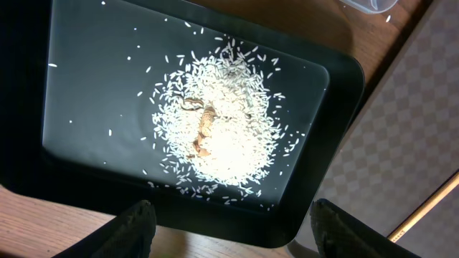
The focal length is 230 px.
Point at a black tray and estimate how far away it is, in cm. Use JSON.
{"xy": [58, 171], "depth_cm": 22.9}
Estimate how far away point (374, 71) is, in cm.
21.7
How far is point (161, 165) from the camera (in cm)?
23.5
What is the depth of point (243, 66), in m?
0.208
